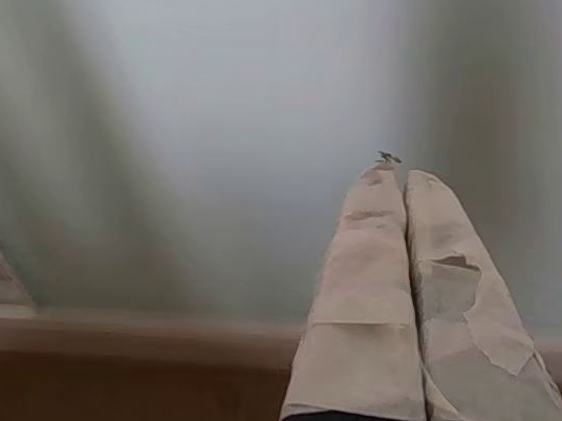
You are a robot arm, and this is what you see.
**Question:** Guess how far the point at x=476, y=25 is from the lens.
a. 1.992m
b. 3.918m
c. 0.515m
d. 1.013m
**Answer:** c.

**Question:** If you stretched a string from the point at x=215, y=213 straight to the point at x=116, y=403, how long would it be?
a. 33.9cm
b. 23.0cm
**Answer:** a.

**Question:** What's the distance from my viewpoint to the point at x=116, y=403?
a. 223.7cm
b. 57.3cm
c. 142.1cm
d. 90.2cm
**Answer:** d.

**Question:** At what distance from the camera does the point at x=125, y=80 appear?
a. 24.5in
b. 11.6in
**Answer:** a.

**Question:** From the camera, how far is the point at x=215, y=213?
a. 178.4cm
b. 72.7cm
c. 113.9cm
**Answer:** b.

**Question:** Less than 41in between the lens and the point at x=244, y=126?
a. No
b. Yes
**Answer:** b.

